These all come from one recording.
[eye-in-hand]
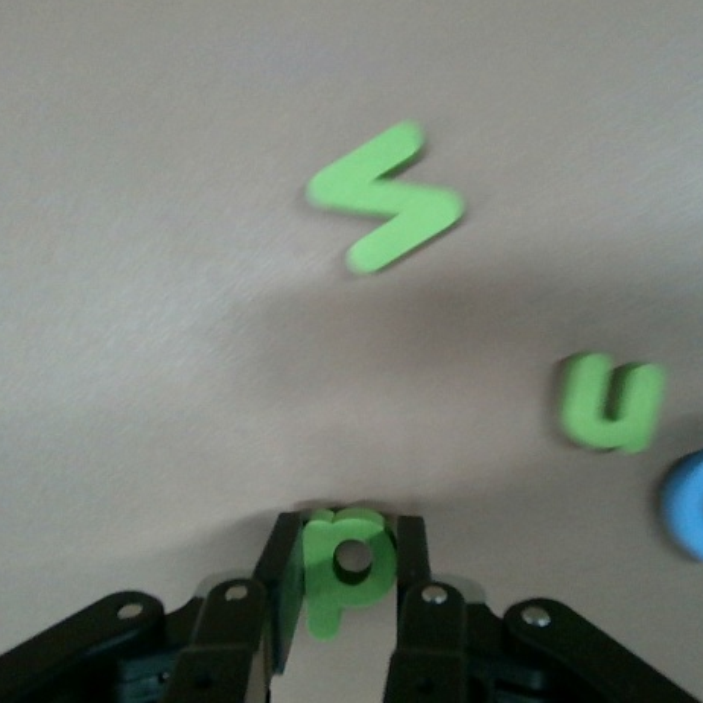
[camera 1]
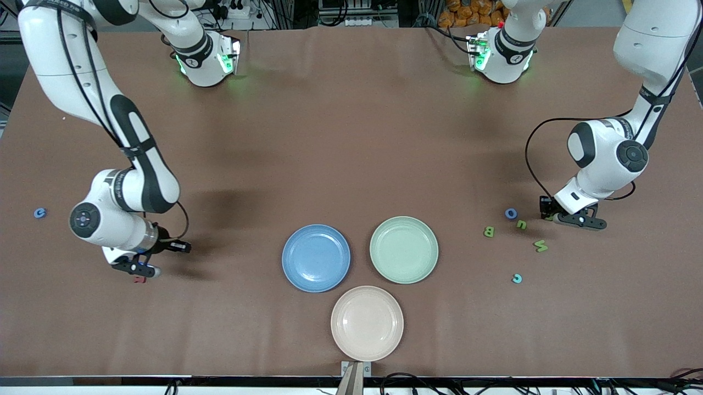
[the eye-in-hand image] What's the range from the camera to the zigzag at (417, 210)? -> Approximately 153 mm.
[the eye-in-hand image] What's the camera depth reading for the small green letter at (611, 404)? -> Approximately 161 mm.
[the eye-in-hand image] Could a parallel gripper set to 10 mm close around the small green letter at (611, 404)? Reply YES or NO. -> NO.
